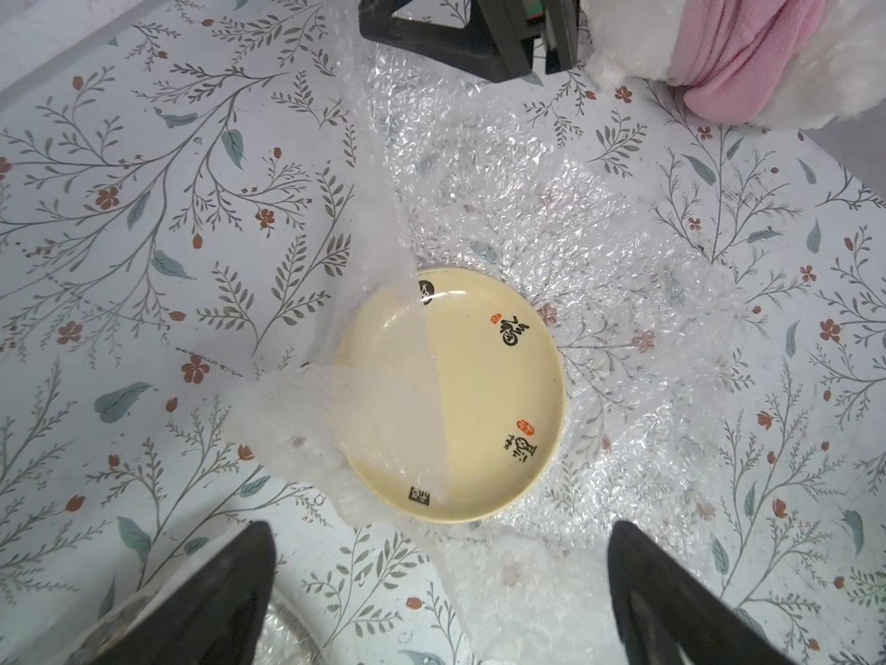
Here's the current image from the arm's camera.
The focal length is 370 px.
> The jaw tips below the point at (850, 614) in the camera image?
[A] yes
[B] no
[B]
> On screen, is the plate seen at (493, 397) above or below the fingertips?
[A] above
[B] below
[A]
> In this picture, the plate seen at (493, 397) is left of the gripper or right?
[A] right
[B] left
[A]
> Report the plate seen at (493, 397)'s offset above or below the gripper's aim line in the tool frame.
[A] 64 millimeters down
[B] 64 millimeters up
[A]
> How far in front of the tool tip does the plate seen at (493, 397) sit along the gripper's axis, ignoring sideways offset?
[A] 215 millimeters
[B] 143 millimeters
[B]
